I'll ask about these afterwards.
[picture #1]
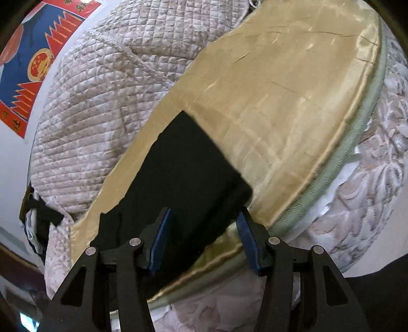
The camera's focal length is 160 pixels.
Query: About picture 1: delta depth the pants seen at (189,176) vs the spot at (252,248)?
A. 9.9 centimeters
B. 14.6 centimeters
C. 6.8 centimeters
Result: C. 6.8 centimeters
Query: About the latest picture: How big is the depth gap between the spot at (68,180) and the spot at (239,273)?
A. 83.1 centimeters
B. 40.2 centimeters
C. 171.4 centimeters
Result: B. 40.2 centimeters
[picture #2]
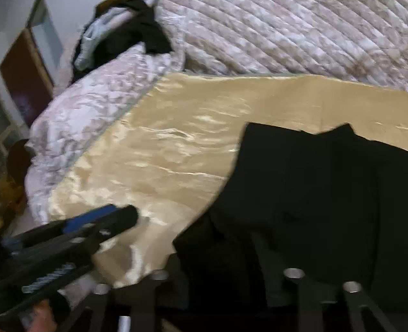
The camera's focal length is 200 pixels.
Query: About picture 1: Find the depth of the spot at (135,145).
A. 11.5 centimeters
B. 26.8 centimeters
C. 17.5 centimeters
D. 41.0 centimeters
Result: D. 41.0 centimeters
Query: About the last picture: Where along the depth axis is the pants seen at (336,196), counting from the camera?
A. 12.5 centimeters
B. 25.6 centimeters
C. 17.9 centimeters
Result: A. 12.5 centimeters
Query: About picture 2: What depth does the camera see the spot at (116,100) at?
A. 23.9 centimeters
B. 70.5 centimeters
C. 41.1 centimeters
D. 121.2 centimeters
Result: C. 41.1 centimeters
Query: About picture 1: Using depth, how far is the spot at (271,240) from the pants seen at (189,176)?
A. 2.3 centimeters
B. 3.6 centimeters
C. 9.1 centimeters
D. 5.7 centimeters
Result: C. 9.1 centimeters
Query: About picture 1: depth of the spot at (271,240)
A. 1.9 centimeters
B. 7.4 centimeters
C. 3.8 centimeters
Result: B. 7.4 centimeters
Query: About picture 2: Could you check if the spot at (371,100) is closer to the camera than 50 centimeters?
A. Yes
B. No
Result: A. Yes
